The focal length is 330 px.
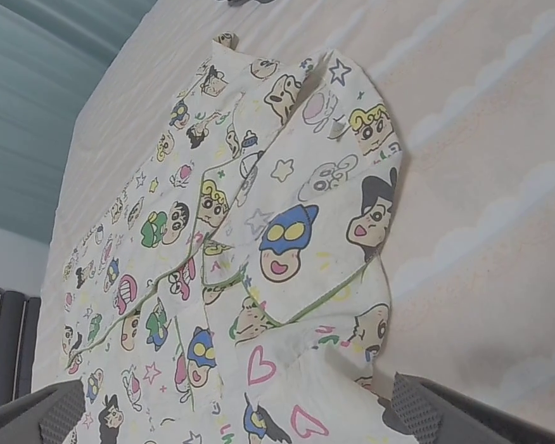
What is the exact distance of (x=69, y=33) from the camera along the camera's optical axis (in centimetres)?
126.1

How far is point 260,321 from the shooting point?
217 millimetres

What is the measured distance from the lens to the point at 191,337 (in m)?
0.28

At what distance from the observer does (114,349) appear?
1.194 feet

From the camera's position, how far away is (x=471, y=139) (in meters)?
0.19

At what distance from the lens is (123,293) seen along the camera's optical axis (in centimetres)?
38.2

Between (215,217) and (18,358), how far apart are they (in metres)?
2.15

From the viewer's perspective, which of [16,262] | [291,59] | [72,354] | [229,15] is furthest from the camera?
[16,262]

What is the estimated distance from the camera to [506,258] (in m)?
0.16

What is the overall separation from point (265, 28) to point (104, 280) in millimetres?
440

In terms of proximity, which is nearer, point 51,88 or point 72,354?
point 72,354

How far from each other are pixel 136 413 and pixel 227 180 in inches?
10.35

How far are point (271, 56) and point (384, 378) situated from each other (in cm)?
34.7

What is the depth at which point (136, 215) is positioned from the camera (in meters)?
0.45

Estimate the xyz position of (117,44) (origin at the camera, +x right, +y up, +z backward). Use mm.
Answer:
(-774, 893, -1395)

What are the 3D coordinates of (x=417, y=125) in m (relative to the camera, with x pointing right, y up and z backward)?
(0.097, 0.066, -0.217)

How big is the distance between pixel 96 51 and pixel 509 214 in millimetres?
1802

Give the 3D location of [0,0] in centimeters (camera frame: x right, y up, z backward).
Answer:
(-123.8, 104.3, -100.0)

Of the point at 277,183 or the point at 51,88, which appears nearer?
the point at 277,183

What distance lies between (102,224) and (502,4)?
2.031 ft

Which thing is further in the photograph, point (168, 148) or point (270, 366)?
point (168, 148)

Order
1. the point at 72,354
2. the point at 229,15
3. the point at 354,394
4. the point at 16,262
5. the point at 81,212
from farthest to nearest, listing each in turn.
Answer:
the point at 16,262 → the point at 81,212 → the point at 229,15 → the point at 72,354 → the point at 354,394

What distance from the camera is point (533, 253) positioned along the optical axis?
5.81 inches
